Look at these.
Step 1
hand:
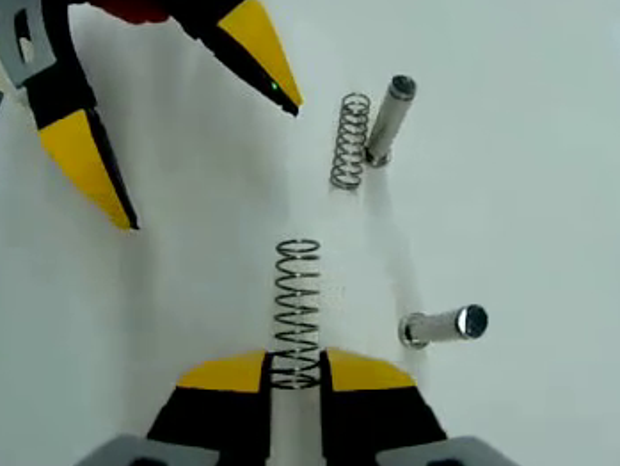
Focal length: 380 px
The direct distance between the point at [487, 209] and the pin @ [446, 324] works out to 9 cm.
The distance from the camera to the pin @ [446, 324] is 12 cm.
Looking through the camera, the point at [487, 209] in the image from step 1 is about 19 cm away.
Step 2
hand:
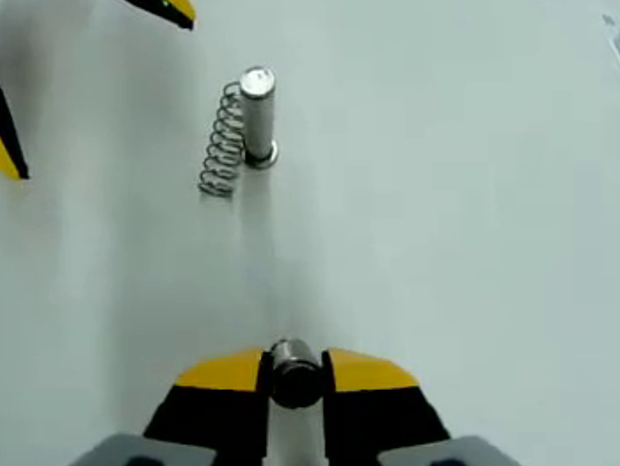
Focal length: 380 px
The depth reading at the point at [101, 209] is 15 cm.
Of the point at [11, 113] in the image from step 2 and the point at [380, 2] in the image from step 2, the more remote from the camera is the point at [380, 2] in the image from step 2.
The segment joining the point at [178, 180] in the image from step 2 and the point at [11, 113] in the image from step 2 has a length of 12 cm.
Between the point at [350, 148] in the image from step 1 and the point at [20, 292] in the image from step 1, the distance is 20 cm.
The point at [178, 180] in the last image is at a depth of 16 cm.
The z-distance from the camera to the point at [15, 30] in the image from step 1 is 10 cm.
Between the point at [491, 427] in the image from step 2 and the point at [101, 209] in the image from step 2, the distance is 21 cm.
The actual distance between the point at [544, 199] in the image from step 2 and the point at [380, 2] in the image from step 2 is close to 15 cm.
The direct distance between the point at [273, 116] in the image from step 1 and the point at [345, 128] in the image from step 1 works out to 4 cm.
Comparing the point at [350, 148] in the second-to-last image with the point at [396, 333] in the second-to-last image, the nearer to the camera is the point at [396, 333] in the second-to-last image.
